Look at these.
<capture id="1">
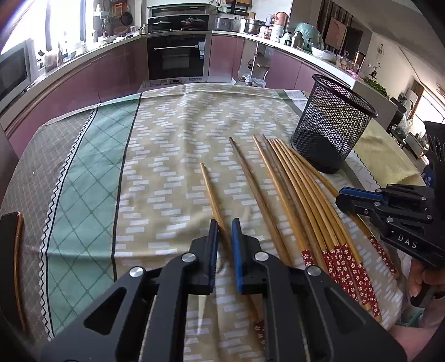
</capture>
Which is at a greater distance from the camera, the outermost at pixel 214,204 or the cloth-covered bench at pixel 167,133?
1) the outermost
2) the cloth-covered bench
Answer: 2)
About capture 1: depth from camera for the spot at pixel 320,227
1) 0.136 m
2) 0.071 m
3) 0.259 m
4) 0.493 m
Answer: 1)
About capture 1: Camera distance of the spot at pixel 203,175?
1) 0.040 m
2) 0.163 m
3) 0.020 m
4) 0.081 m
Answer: 2)
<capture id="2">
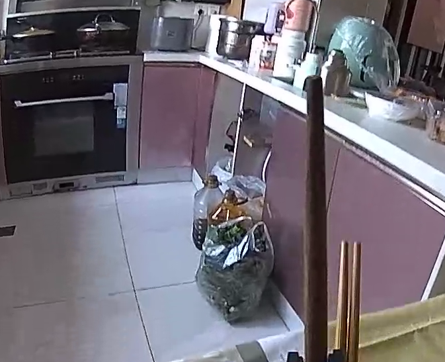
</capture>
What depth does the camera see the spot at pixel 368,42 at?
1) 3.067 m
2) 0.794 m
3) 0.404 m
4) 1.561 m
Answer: 4)
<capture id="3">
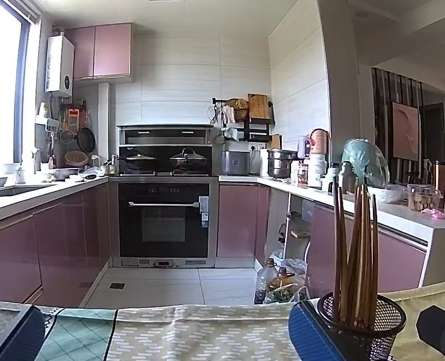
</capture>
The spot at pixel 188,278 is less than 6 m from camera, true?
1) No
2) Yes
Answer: 2)
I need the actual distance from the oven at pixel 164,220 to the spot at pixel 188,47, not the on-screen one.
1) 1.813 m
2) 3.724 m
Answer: 1)
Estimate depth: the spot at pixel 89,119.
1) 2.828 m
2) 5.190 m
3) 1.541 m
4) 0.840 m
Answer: 1)
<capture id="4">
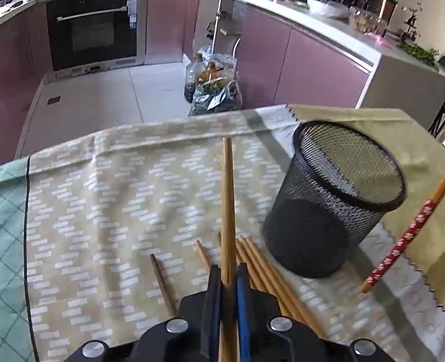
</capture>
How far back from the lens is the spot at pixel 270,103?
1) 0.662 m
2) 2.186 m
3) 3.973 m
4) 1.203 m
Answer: 4)
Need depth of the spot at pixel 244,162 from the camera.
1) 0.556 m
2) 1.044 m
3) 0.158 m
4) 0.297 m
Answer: 4)
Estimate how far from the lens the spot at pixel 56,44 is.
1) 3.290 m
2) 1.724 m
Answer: 2)
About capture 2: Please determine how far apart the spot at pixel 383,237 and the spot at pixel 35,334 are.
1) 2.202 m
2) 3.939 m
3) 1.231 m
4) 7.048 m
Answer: 3)
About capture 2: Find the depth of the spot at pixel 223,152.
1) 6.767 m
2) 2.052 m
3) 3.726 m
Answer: 2)
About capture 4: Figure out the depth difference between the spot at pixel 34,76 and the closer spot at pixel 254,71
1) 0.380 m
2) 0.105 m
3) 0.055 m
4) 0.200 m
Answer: 1)
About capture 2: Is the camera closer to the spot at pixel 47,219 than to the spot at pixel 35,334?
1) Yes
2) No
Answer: 2)
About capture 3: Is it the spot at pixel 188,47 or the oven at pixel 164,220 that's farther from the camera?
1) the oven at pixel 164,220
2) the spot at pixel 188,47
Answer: 2)
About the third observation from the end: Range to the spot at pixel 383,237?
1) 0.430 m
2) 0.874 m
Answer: 2)
